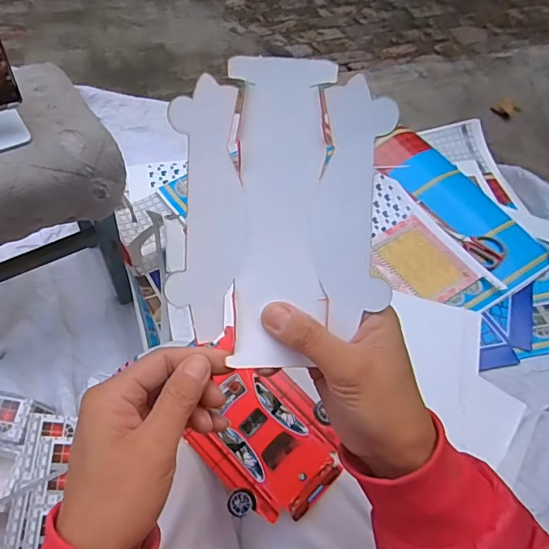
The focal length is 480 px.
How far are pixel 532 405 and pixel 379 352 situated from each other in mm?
791

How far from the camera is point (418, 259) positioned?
1108mm

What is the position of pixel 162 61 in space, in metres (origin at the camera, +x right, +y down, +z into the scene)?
(-0.352, -0.660, 1.457)

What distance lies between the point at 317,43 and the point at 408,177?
2.218 ft

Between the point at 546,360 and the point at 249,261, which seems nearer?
the point at 249,261

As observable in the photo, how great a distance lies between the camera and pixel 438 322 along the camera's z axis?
3.257ft

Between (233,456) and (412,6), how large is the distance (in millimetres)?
1863

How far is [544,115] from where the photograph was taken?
138.5cm

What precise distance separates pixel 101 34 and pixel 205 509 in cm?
156.0

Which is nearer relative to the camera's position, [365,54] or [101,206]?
[101,206]

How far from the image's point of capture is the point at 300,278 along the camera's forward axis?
0.966 ft

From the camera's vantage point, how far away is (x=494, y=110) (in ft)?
4.618

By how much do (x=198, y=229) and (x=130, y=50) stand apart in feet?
4.694

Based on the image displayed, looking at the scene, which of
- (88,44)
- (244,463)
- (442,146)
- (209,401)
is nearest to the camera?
(209,401)

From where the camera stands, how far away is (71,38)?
58.11 inches

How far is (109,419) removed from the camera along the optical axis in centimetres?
24.0

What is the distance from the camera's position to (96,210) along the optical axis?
0.697 m

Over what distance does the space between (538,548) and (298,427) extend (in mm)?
197

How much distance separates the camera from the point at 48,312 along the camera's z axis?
0.933 m

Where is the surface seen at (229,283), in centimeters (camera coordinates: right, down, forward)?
(-2.8, 0.6, 28.6)

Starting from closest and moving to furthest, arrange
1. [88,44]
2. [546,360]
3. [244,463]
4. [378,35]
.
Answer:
1. [244,463]
2. [546,360]
3. [88,44]
4. [378,35]

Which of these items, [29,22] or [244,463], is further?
[29,22]

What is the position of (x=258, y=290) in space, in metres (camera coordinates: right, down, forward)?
(-0.011, 0.010, 0.290)
